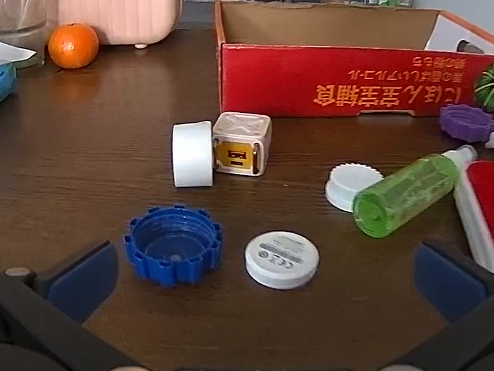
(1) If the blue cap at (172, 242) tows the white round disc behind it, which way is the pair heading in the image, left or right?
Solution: left
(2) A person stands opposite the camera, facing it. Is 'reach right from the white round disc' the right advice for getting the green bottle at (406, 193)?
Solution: no
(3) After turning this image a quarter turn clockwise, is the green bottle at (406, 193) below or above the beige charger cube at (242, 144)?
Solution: below
